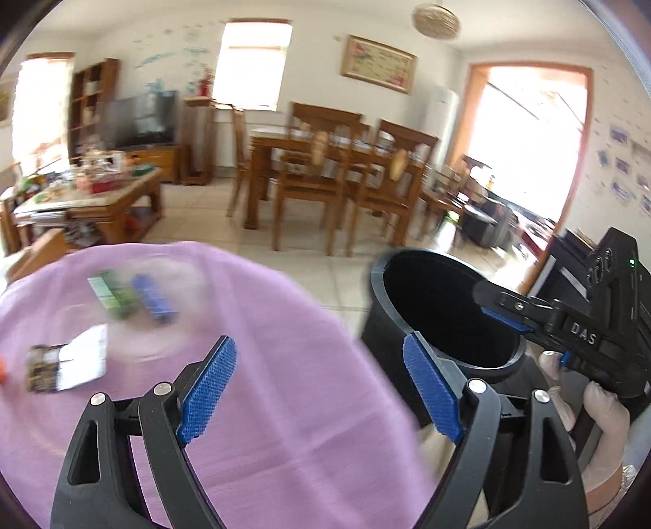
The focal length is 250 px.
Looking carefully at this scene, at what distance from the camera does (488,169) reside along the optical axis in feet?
8.034

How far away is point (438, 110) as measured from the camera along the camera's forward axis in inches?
102.66

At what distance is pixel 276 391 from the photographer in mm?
186

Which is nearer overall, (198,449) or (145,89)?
(198,449)

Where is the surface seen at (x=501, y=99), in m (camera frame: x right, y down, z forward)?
(2.930, -2.802, 2.540)

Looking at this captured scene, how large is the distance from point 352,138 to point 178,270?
143.4cm

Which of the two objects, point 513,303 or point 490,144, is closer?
point 513,303

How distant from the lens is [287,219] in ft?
7.529

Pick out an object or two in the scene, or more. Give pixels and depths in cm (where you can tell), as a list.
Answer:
- black trash bin [444,326]
- black piano [570,261]
- purple cloth [265,407]: 17.3 cm
- green packet [112,295]: 21.9 cm
- blue packet [155,299]: 23.4 cm
- cluttered wooden coffee table [90,200]

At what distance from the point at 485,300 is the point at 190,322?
337 mm

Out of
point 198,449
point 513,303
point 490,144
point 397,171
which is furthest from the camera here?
point 490,144

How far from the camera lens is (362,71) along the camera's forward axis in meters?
2.620

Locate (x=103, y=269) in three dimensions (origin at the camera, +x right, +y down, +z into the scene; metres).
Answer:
(-0.288, -0.003, 0.242)

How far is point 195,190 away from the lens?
261.3 cm

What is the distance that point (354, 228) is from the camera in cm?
186.0

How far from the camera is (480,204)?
7.620 feet

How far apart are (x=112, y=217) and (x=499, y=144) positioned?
4.883 meters

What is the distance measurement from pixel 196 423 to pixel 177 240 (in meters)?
1.970
